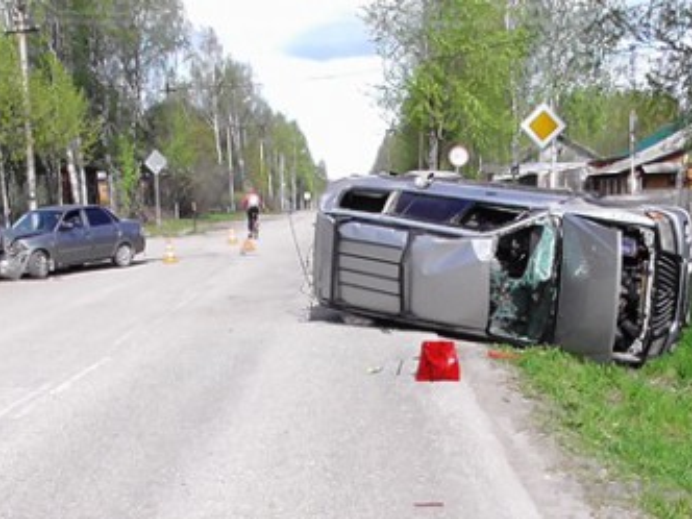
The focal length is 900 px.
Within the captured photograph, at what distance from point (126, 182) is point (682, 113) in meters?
29.7

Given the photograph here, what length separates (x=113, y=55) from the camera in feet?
145

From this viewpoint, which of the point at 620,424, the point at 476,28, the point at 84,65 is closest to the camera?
the point at 620,424

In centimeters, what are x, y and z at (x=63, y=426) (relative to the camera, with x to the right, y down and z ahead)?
(-205, 121, 637)

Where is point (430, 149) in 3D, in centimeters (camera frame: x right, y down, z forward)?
(368, -487, 4012)

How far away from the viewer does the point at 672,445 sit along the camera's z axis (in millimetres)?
6206

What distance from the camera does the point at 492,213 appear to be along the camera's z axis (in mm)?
9855

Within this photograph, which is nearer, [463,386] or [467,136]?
[463,386]

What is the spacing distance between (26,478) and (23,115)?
1035 inches

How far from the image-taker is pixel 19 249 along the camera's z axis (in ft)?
59.2

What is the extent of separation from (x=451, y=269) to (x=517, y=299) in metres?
0.73

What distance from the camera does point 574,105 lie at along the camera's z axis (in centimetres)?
3237

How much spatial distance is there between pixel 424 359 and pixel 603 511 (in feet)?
10.7

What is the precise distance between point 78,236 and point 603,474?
51.7 feet

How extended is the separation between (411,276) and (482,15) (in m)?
27.1

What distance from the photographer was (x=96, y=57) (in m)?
43.8

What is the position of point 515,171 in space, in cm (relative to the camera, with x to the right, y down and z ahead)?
(394, -205, 2146)

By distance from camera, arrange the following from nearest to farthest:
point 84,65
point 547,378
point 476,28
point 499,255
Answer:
point 547,378 → point 499,255 → point 476,28 → point 84,65

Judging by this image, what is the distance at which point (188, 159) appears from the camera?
50552mm

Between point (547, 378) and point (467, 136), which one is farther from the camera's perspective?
point (467, 136)

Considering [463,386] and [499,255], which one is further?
[499,255]

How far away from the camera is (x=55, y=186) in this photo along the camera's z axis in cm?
4270

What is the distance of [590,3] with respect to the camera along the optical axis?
46.4 ft
